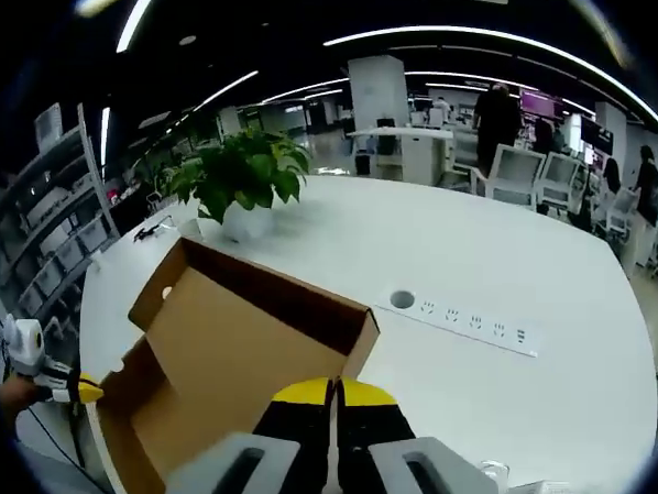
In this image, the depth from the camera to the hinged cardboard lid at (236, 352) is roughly 18 cm.
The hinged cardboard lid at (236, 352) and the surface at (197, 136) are 661 cm apart.
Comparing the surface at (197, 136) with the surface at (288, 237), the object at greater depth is the surface at (197, 136).
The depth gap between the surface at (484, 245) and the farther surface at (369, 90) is 401 cm.
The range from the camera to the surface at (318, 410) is 7 cm.
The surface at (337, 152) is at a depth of 469 cm.
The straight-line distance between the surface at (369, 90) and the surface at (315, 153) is 201 cm.
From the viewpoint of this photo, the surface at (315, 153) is 508 cm away.
